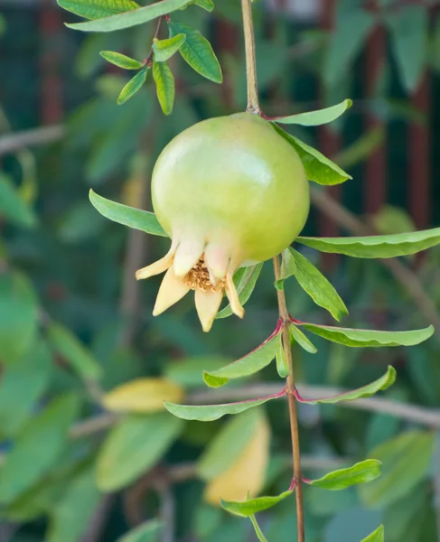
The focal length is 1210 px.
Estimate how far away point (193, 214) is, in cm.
45.4
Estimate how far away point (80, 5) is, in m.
0.483
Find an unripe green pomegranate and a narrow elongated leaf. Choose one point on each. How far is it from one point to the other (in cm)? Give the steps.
Unripe green pomegranate: pixel (223, 207), depth ~ 45.1 cm
Narrow elongated leaf: pixel (369, 335), depth ~ 46.0 cm
Gap in the image plane ~ 7.4 cm
Depth gap = 46.0 - 45.1 = 0.9 cm
Distance = sqrt(gap in the image plane**2 + depth gap**2) = sqrt(7.4**2 + 0.9**2) = 7.5 cm
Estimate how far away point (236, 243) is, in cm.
45.4
